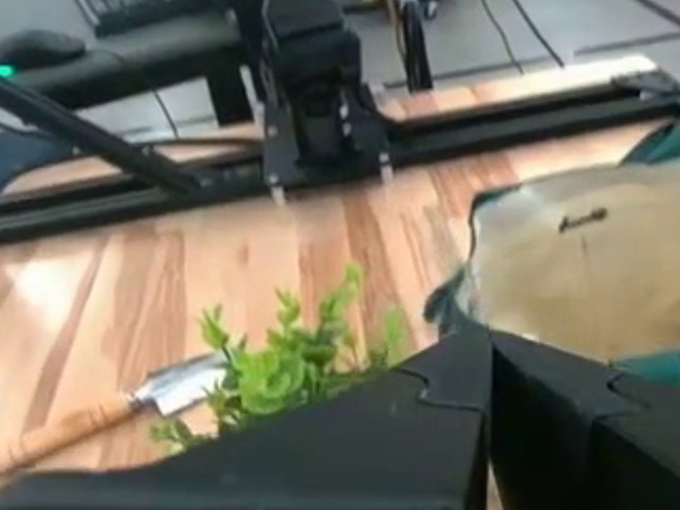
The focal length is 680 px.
Tell which is farther away: the spot at pixel (x=645, y=351) or the spot at pixel (x=404, y=278).
the spot at pixel (x=404, y=278)
Could you estimate how far the spot at pixel (x=664, y=252) is from the camera? A rough figure will do.
approximately 388mm
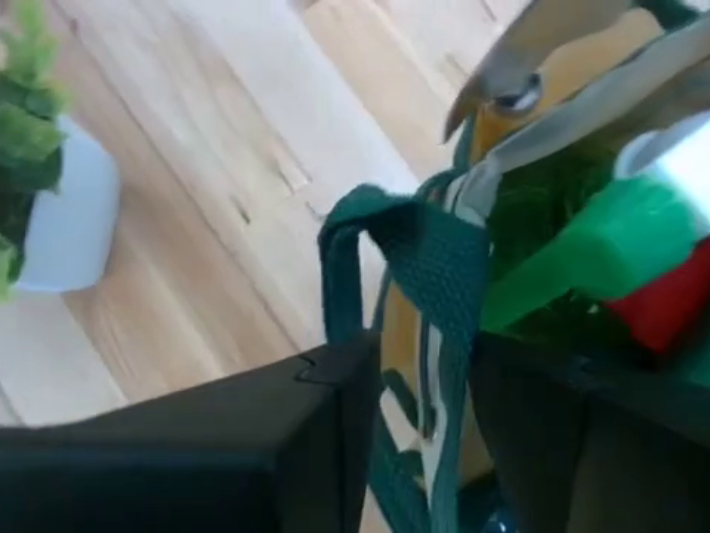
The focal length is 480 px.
Tell which is farther away: the spot at pixel (x=86, y=49) or the spot at pixel (x=525, y=96).
the spot at pixel (x=86, y=49)
Could you estimate how far the spot at pixel (x=34, y=316) is from the camera? A rough figure will do.
approximately 237mm
